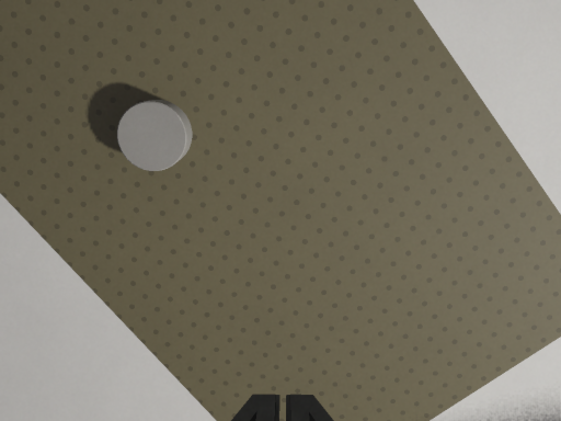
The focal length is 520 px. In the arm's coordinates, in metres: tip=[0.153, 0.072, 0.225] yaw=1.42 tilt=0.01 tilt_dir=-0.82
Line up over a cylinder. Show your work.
Cylinder: at (153, 135)
Going straight down, the gripper lands at: (286, 143)
Gap right in the image ~ -0.090 m
Gap up in the image ~ 0.009 m
Image right, in the arm's axes = (cos(yaw), sin(yaw)) = (cos(1.42), sin(1.42)) = (0.150, 0.989)
Image up, in the arm's axes = (-sin(yaw), cos(yaw)) = (-0.989, 0.150)
Move = gap right * image right + gap up * image up = -0.090 * (0.150, 0.989) + 0.009 * (-0.989, 0.150) = (-0.022, -0.088) m
New position = tip + move = (0.153, 0.072) + (-0.022, -0.088) = (0.131, -0.016) m
Distance to move = sqrt((-0.022)**2 + (-0.088)**2) = 0.091 m
Lined up before moving (within 0.02 m)? 0.091 >= 0.02, so no
